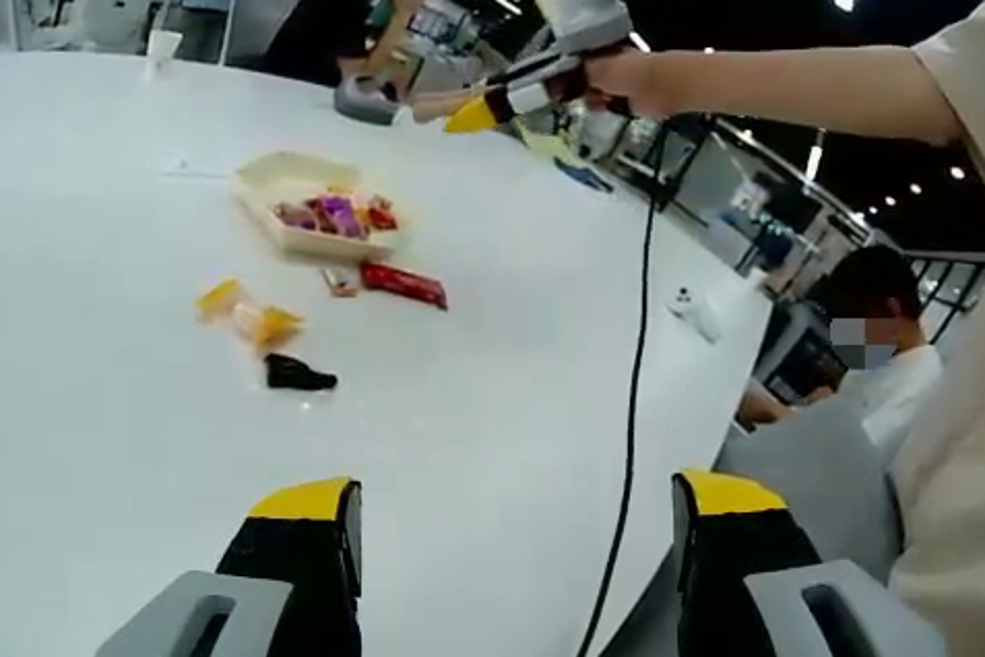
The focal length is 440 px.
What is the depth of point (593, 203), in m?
1.31
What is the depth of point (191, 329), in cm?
24.9
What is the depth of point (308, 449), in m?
0.23
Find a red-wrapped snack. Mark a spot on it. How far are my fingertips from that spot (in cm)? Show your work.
Where the fingertips would meet: at (499, 446), depth ≈ 12.4 cm
Red-wrapped snack: at (378, 275), depth ≈ 40.7 cm
Forward = object depth − fingertip depth = 40.7 − 12.4 = 28.3 cm
Right of the fingertips ≈ -12.1 cm
Down from the fingertips ≈ -5.2 cm
Total distance = √(forward² + right² + down²) = √(28.3² + (-12.1)² + (-5.2)²) = 31.2 cm
